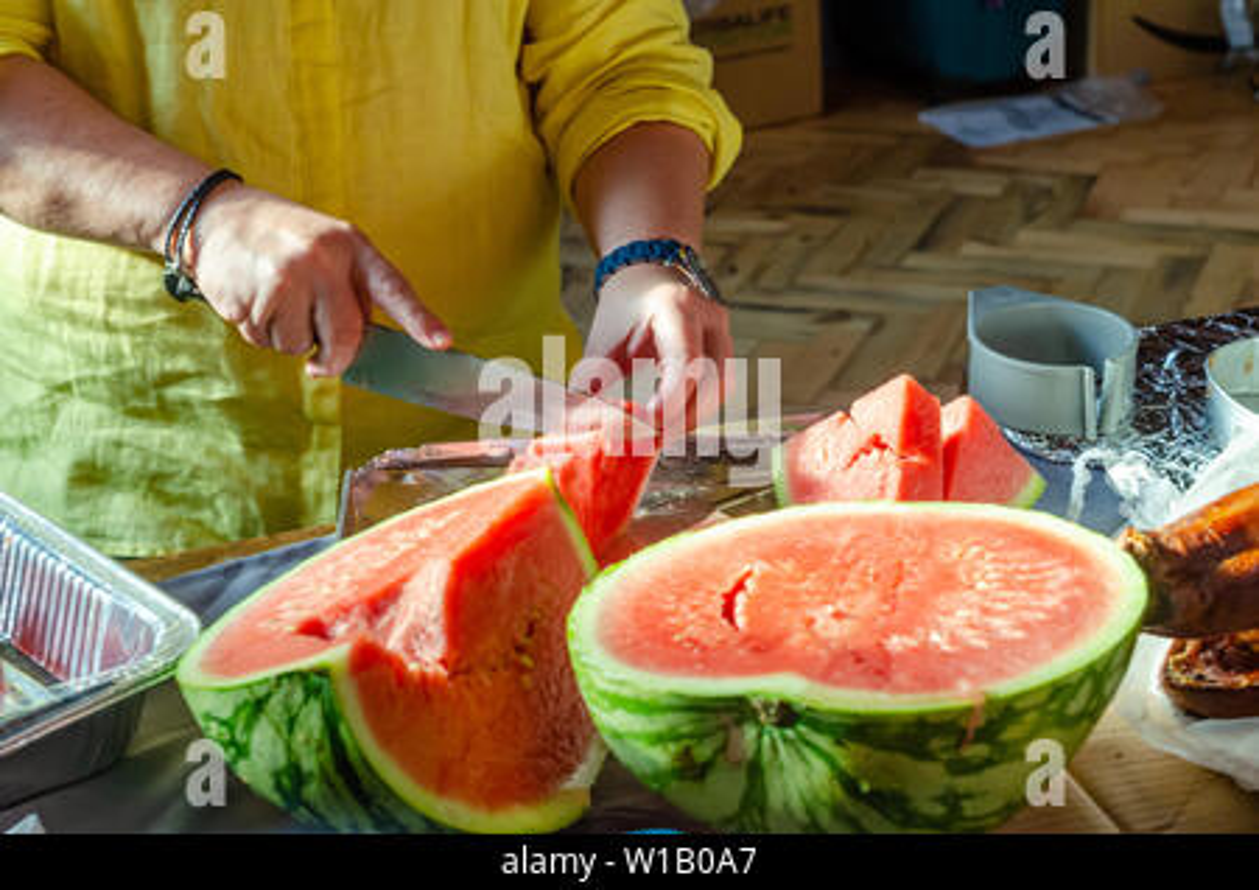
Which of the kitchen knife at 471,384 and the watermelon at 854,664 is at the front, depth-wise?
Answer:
the watermelon
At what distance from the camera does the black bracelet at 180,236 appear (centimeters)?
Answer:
131.8 centimeters
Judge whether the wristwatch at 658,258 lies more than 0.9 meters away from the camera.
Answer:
yep
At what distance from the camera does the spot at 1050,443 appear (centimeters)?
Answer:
140.9 centimeters
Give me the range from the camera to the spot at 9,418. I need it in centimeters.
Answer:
152.9 centimeters
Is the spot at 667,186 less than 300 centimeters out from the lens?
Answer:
yep
